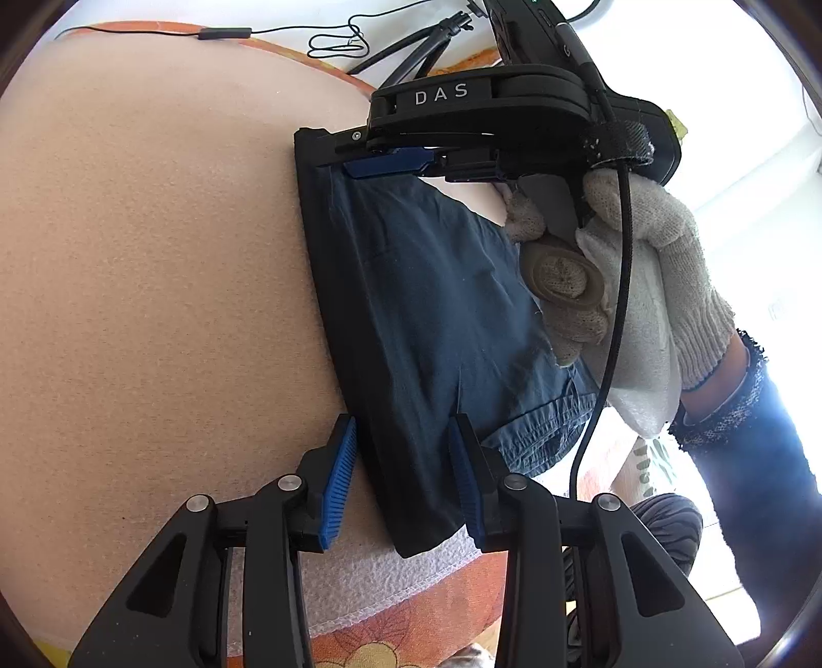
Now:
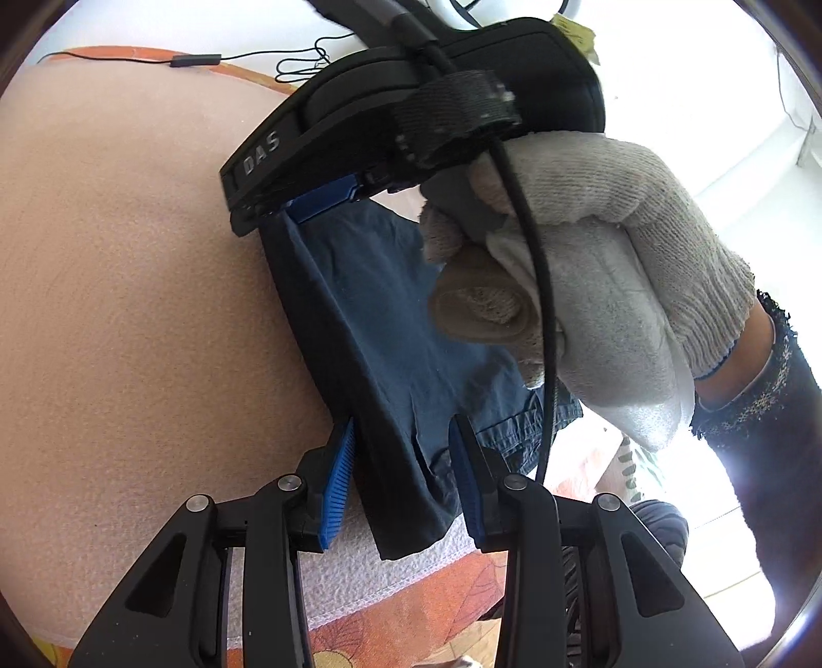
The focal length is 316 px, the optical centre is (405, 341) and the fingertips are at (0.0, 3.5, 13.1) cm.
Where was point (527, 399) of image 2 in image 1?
[564, 384]
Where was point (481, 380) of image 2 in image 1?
[523, 363]
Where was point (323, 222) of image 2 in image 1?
[370, 190]
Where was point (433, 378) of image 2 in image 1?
[480, 359]
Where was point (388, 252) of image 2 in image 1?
[434, 228]
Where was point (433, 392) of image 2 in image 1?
[480, 374]
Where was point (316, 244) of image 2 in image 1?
[365, 210]
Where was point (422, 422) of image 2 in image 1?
[467, 405]
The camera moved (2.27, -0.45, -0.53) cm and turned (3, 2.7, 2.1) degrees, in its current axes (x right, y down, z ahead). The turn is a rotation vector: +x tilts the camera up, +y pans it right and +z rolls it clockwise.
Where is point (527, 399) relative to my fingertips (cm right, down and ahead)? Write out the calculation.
Same point in image 1: (564, 384)
Lens distortion: too large to triangulate
Estimated depth ≈ 26.6 cm
Right of the camera ≈ 11.0 cm
Down from the camera ≈ 5.3 cm
Offset = (right, down, depth) - fingertips = (11.0, 5.3, 26.6) - (0.0, 3.5, 13.1) = (11.0, 1.8, 13.5) cm
Between the fingers? no
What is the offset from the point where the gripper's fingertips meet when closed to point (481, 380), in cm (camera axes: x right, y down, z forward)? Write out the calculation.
Same point in image 1: (523, 363)
Lens distortion: too large to triangulate
Estimated depth ≈ 24.0 cm
Right of the camera ≈ 5.9 cm
Down from the camera ≈ 3.1 cm
Offset = (right, down, depth) - fingertips = (5.9, 3.1, 24.0) - (0.0, 3.5, 13.1) = (5.9, -0.4, 10.9) cm
Between the fingers? no
